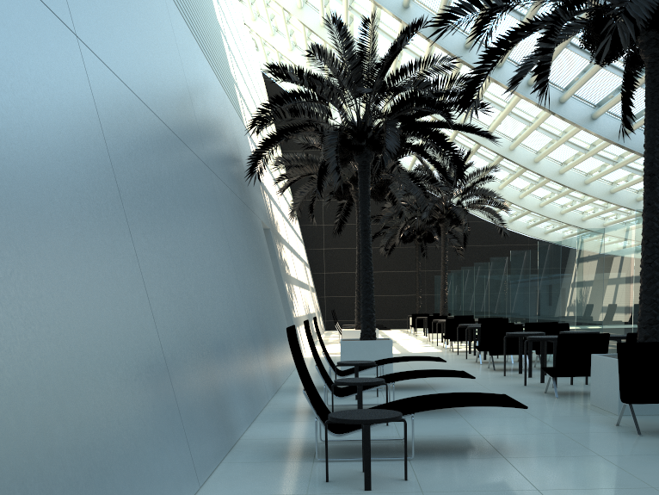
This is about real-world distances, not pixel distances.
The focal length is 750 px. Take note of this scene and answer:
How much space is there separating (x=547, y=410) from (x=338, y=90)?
8.50m

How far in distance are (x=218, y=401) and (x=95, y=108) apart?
279 centimetres

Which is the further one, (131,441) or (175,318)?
(175,318)

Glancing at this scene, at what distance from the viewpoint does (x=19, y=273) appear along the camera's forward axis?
11.1ft

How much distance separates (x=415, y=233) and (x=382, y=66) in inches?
864

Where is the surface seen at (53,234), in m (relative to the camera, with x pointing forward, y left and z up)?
(3.96, 1.41, 0.06)

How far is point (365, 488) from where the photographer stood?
16.9ft

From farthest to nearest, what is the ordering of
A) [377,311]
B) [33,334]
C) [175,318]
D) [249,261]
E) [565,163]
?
[377,311], [565,163], [249,261], [175,318], [33,334]

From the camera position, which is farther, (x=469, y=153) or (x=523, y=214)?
(x=523, y=214)

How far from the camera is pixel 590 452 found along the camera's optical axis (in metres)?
6.34

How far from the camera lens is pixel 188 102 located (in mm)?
10375

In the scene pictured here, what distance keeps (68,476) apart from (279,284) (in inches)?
609

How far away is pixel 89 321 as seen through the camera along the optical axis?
409 cm

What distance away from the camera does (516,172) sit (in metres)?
29.7

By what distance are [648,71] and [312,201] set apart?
13.4 m

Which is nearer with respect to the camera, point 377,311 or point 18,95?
point 18,95

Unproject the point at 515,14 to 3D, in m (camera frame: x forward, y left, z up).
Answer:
(18.13, -4.19, 5.12)

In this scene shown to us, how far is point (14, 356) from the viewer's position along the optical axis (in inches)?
121

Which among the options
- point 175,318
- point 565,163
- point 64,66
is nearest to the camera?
point 64,66

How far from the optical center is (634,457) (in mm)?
6081

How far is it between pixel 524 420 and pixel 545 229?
32.1 meters

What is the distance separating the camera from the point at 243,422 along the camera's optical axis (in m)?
7.85

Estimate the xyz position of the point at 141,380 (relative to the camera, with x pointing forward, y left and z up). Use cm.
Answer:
(470, 119, -83)
